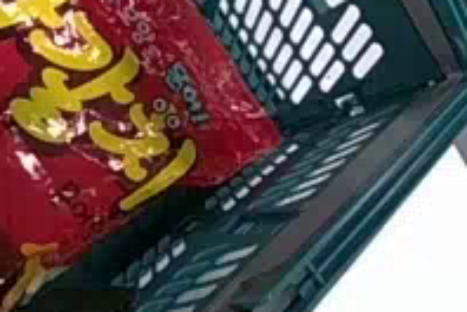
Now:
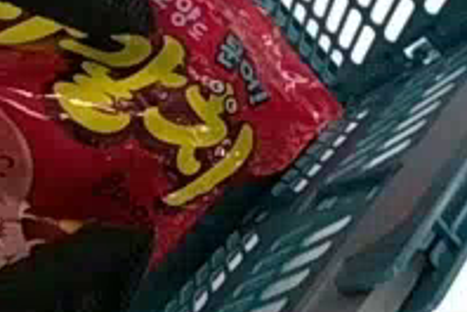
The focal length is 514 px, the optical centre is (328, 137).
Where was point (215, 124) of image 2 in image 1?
[158, 137]
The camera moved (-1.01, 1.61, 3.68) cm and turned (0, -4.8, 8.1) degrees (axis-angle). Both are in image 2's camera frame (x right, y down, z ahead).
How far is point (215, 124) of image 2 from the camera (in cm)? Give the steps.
Match in image 1: (158, 137)
Lens distortion: small
With the camera's turn undone = (158, 137) rotated by (0, 4.8, -8.1) degrees = (206, 157)
Shift in y = 157 - 124 = 33 px
Pixels from centre = 157 - 137 = 20 px
Depth = (focal length * move down - pixels from centre * move ahead) / shift = (514 * 1.61 - 20 * 3.68) / 33 = (827.54 - 73.6) / 33 = 753.94 / 33 = 22.8 cm
